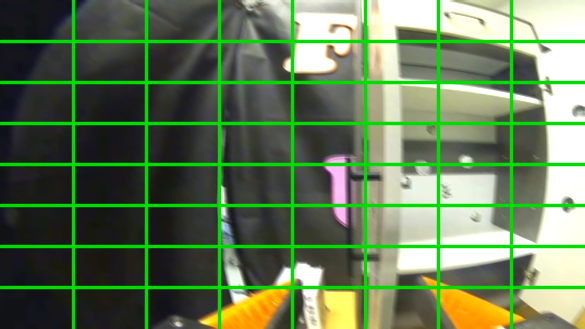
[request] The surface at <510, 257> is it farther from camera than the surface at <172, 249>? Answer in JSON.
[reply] {"value": false}
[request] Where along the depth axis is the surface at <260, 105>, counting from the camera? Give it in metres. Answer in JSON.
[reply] {"value_m": 0.779}
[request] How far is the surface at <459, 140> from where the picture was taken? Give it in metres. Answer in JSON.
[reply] {"value_m": 0.612}
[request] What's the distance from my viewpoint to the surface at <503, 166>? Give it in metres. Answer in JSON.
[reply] {"value_m": 0.532}
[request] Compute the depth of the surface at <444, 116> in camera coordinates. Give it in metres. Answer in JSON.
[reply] {"value_m": 0.624}
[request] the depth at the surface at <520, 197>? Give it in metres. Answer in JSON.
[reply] {"value_m": 0.432}
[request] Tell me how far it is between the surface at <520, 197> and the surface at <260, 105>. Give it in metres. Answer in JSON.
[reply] {"value_m": 0.887}
